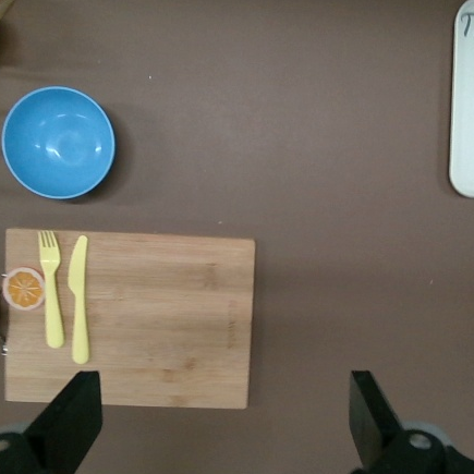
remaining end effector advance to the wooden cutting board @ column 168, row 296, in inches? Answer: 15.7 in
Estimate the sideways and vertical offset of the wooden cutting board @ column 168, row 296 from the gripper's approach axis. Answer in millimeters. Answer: Left by 104 mm / down by 76 mm
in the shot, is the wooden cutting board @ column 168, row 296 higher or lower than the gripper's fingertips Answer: Higher
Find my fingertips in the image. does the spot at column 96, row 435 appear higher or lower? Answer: Lower
